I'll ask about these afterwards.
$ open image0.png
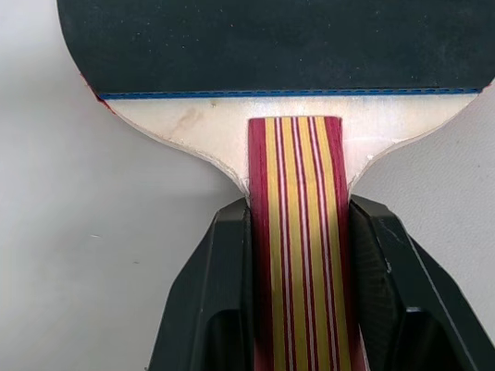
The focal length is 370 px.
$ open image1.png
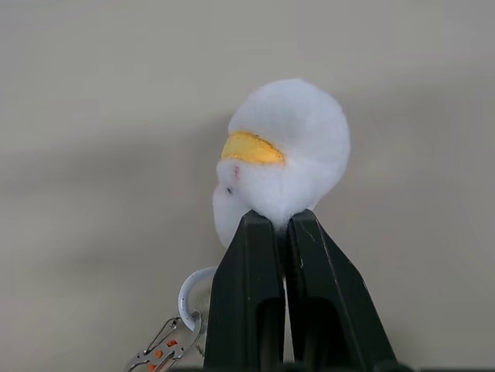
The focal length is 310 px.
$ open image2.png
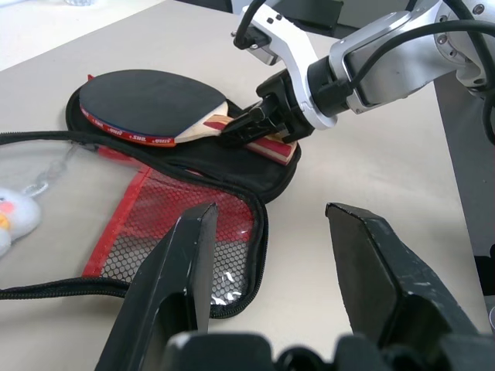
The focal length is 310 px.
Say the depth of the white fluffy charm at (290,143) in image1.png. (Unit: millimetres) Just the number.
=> 86
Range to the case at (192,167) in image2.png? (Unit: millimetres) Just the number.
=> 292
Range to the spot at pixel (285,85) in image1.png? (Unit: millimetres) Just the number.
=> 88
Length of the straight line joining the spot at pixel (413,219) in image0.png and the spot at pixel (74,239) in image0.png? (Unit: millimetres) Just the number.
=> 103
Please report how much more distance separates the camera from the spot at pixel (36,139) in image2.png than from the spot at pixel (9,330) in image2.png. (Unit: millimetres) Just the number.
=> 118
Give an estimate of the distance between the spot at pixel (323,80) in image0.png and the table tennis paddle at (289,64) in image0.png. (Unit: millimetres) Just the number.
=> 11
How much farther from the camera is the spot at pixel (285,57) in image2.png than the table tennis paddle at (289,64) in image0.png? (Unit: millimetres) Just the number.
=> 149
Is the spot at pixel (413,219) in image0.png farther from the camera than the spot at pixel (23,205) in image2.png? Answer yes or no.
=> No
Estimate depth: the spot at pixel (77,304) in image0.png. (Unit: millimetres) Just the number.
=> 105
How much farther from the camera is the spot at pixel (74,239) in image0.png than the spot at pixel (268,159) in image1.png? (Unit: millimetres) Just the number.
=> 23
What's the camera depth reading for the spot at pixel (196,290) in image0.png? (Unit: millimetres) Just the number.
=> 66
